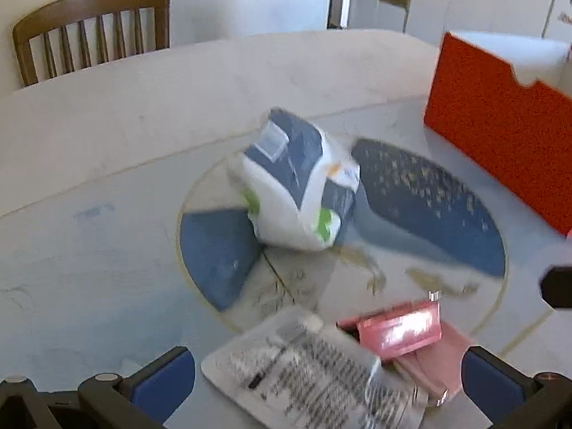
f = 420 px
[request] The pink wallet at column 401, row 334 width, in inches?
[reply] 1.0 in.
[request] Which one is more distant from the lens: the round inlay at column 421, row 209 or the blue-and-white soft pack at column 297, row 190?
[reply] The round inlay.
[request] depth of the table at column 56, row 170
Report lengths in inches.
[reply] 12.5 in.
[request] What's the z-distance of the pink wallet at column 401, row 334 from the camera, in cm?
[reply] 21.4 cm.
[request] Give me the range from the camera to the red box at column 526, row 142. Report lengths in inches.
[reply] 13.0 in.
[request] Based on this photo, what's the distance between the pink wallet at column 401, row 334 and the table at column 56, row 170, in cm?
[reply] 32.9 cm.
